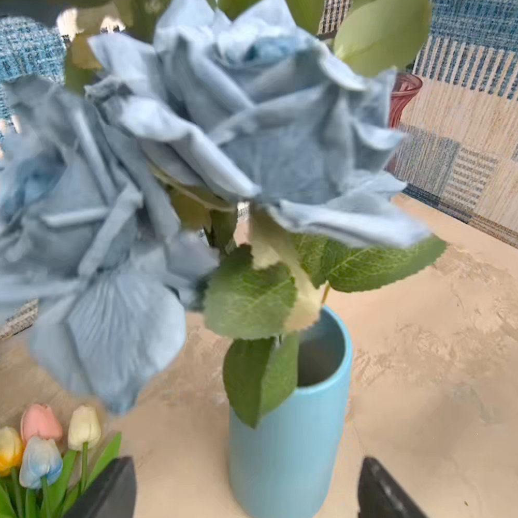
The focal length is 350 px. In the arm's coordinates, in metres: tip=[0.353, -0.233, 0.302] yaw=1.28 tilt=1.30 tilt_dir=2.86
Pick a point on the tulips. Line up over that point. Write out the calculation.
Tulips: pixel (34, 449)
Where the gripper would land: below the image
Gap right in the image ≈ -0.211 m
Gap up in the image ≈ 0.113 m
Image right, in the arm's axes = (cos(yaw), sin(yaw)) = (cos(1.28), sin(1.28)) = (0.287, 0.958)
Image up, in the arm's axes = (-sin(yaw), cos(yaw)) = (-0.958, 0.287)
Move = gap right × image right + gap up × image up = -0.211 × (0.287, 0.958) + 0.113 × (-0.958, 0.287) = (-0.169, -0.170) m
Target = tip + move = (0.353, -0.233) + (-0.169, -0.170) = (0.184, -0.403) m
Distance to move = √((-0.169)² + (-0.170)²) = 0.240 m
Lined up already (within 0.02 m)? 0.240 ≥ 0.02, so no
